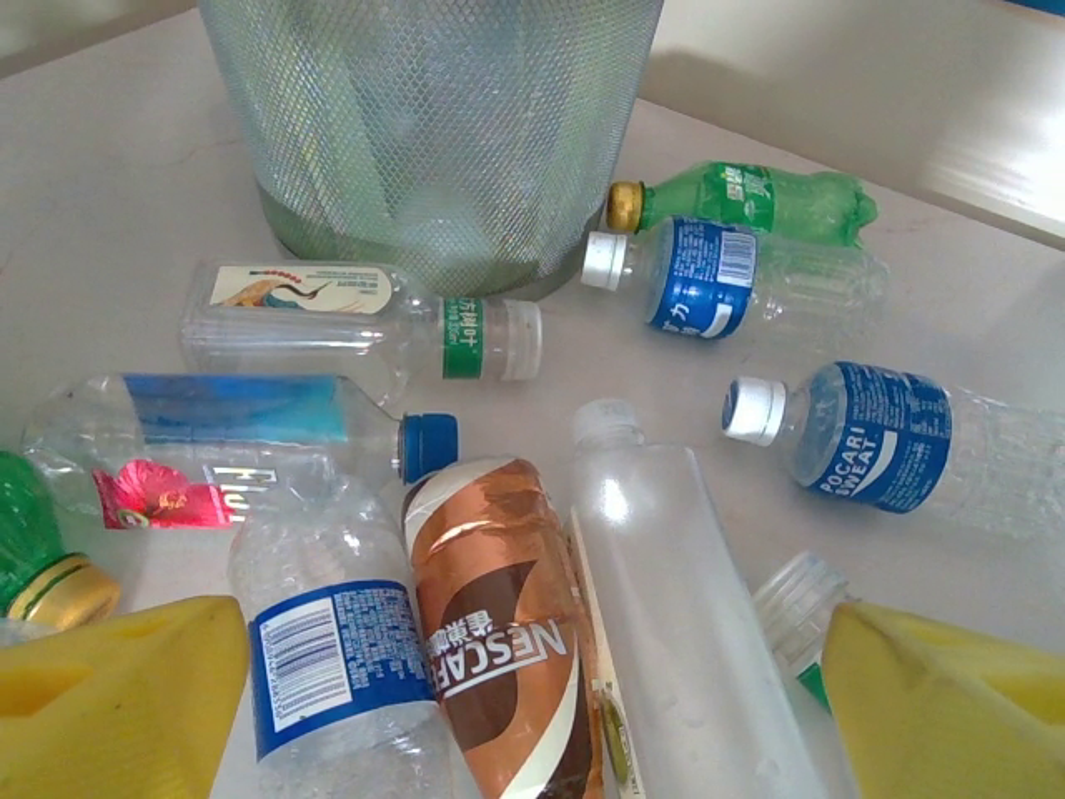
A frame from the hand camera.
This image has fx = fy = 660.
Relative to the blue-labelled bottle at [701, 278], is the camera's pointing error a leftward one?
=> yes
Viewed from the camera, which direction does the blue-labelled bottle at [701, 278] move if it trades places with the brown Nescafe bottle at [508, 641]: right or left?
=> left
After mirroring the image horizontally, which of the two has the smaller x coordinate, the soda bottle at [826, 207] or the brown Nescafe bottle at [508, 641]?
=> the soda bottle
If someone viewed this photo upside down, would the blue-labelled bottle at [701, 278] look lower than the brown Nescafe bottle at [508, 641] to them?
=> yes
